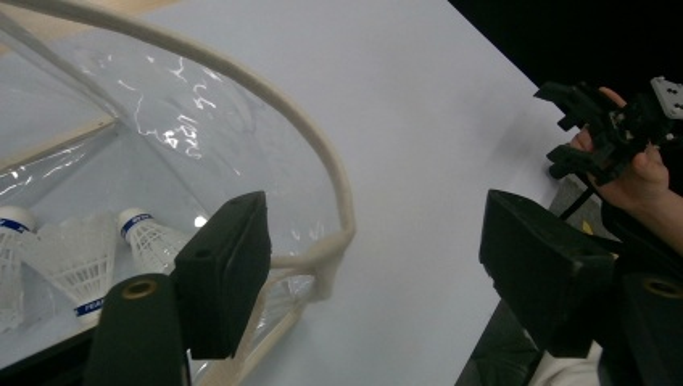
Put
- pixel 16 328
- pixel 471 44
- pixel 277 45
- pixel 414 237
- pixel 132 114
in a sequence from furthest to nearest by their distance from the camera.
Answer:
pixel 471 44
pixel 277 45
pixel 414 237
pixel 132 114
pixel 16 328

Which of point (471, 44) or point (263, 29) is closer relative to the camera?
point (263, 29)

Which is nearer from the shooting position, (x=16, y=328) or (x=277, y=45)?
(x=16, y=328)

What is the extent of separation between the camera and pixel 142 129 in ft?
1.049

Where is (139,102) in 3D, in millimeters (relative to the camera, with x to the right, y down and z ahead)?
(-191, -86, 328)

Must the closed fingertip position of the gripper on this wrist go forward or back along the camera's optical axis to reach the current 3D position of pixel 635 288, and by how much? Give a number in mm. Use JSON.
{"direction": "back", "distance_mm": 52}

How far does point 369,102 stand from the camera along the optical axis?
440mm

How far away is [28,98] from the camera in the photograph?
0.293 meters

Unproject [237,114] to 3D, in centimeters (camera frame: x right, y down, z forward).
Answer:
(-10.8, -8.1, 36.3)

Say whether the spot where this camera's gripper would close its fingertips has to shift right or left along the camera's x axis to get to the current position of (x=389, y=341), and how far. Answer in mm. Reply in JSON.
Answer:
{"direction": "right", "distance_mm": 35}

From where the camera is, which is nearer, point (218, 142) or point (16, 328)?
point (16, 328)

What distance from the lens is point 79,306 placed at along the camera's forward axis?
0.805 feet

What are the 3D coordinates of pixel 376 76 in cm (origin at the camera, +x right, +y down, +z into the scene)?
(4.5, -15.5, 46.2)

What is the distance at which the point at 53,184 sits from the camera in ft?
0.904

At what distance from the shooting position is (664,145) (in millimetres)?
415

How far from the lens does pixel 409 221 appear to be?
394 mm

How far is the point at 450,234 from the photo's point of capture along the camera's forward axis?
40.8 cm

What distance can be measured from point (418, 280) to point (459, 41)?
1.345 ft

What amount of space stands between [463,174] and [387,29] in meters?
0.240

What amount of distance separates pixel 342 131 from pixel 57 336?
311 millimetres

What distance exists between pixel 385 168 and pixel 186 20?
0.910 feet

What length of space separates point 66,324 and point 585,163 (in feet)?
1.657

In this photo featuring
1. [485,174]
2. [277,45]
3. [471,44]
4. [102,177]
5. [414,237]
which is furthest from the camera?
[471,44]

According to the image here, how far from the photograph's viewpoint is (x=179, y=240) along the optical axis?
27.2 centimetres

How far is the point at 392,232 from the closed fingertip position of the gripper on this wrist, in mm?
272

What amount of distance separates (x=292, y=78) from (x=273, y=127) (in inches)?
3.00

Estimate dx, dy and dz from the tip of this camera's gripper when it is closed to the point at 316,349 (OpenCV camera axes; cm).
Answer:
(-3.2, 13.0, 19.1)
